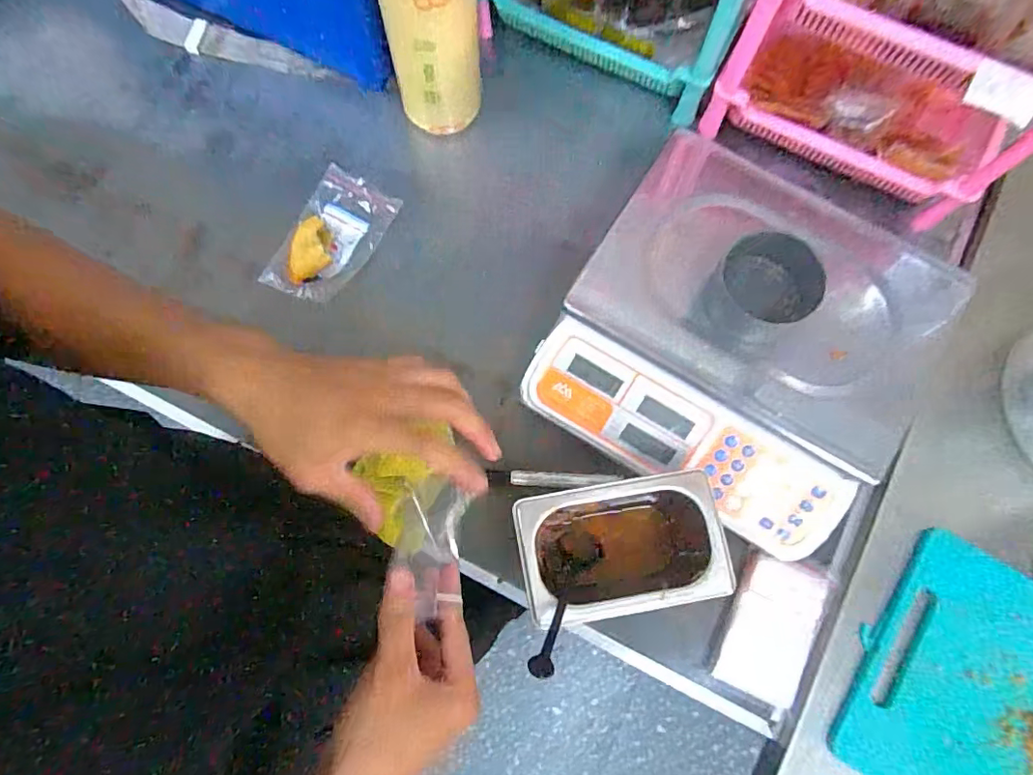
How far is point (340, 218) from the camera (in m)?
0.607
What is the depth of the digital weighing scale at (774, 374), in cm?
53.9
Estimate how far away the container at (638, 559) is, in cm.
51.0
